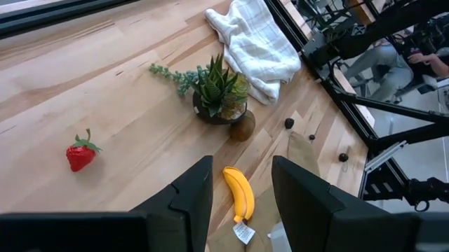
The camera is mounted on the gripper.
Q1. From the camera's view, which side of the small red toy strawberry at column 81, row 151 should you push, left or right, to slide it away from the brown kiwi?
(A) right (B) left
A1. (A)

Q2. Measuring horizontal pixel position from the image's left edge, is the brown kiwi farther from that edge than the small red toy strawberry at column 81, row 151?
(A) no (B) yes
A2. (B)

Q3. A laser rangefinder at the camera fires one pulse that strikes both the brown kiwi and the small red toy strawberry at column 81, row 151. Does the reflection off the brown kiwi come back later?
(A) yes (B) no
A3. (A)

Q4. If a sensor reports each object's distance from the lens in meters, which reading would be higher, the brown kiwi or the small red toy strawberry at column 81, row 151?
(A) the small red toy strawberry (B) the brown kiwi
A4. (B)

